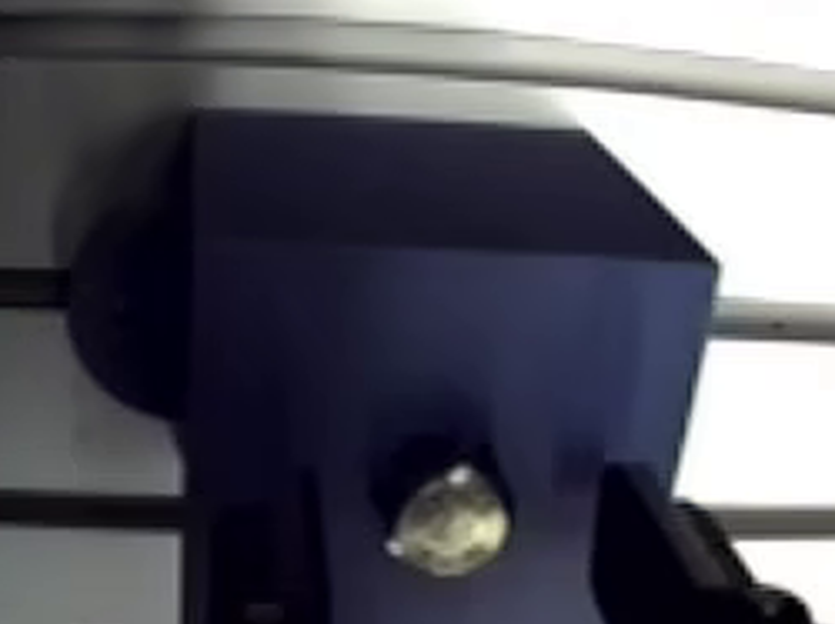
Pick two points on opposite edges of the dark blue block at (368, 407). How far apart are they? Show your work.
Physical size ≈ 7.2 cm
Edge pixels: (188, 398), (682, 424)
Size in the image = √((682 − 188)² + (424 − 398)²) = 495 px
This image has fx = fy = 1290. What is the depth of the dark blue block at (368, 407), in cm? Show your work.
Distance from the camera = focal length × physical size ÷ size in the image = 1290 × 7.2 ÷ 495 = 18.8 cm
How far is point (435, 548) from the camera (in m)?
0.177
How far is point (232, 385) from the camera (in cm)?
17.6
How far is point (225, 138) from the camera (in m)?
0.212
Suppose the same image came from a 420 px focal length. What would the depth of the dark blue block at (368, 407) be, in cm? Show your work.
Distance from the camera = focal length × physical size ÷ size in the image = 420 × 7.2 ÷ 495 = 6.1 cm
